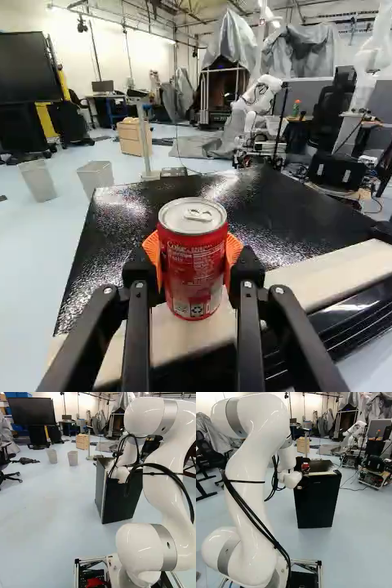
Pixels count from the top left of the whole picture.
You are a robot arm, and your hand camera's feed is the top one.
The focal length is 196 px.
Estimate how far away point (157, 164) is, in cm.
318.2
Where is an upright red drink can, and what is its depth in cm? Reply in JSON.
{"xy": [193, 266], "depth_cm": 15.4}
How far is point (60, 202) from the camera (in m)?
2.094
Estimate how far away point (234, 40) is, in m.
4.320
